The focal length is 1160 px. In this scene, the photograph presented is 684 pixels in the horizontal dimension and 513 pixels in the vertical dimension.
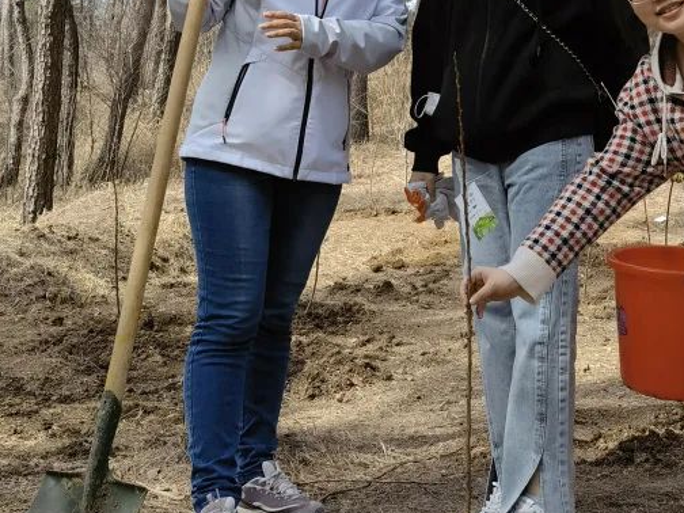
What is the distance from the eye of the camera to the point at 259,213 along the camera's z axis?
270 centimetres

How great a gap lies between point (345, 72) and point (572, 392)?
93cm

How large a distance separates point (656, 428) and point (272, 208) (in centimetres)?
176

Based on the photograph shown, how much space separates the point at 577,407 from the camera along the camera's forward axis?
14.0ft

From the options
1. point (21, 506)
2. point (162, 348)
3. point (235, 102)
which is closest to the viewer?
point (235, 102)

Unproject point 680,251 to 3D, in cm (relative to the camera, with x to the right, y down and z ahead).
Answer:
(82, -1, 276)

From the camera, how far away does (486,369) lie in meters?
2.75

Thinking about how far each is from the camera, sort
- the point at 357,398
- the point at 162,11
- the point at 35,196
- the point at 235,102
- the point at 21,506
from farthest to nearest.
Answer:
the point at 162,11 → the point at 35,196 → the point at 357,398 → the point at 21,506 → the point at 235,102

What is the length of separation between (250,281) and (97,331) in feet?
10.5

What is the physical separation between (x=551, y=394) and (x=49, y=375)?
306 centimetres

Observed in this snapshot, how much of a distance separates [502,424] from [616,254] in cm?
50

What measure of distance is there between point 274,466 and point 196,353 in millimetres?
538

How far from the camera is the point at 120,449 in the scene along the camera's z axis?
4.03m

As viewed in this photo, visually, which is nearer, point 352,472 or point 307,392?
point 352,472

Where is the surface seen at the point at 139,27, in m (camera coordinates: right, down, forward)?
(-2.10, -2.39, 12.18)

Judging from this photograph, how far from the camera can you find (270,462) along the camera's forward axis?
313 centimetres

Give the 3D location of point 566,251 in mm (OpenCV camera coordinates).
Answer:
(451, -9, 2297)

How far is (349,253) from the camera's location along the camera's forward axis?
7.48 metres

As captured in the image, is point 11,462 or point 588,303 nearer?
point 11,462

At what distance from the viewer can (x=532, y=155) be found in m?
2.54

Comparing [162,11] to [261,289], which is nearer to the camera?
[261,289]

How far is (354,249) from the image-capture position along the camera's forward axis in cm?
755

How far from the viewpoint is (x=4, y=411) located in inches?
180
